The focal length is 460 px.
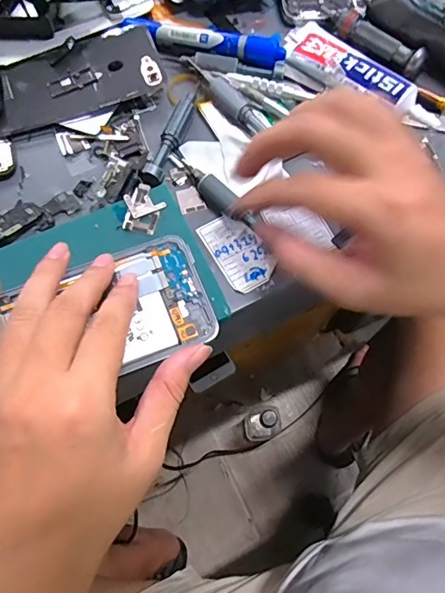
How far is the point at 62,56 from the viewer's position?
0.37 metres

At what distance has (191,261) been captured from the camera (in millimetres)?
300

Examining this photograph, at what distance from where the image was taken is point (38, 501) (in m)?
0.20

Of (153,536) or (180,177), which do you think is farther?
(153,536)

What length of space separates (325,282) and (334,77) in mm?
195

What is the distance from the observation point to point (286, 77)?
37.6 centimetres

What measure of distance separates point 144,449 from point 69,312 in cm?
8.1

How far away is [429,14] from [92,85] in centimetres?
27.2

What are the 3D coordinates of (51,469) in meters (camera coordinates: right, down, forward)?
(-0.076, 0.077, 0.203)

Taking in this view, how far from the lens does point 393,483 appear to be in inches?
20.27

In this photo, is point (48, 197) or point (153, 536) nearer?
point (48, 197)

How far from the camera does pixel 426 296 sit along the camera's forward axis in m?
0.25

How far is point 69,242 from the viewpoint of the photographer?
307mm

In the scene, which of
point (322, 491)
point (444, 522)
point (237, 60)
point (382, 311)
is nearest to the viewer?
point (382, 311)

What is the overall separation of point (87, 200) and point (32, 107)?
0.09 metres

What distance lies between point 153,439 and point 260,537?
0.79 metres

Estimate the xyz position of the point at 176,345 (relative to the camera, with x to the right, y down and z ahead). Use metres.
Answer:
(-0.028, 0.030, 0.282)

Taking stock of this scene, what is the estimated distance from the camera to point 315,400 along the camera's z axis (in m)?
1.01

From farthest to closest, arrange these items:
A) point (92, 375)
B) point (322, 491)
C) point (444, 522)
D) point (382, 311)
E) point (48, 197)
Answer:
point (322, 491), point (444, 522), point (48, 197), point (382, 311), point (92, 375)

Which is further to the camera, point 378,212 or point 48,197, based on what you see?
point 48,197

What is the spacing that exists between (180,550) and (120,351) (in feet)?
2.60

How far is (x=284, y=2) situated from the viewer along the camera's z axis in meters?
0.40

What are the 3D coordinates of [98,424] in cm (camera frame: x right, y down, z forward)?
(-5.7, 6.0, 21.3)
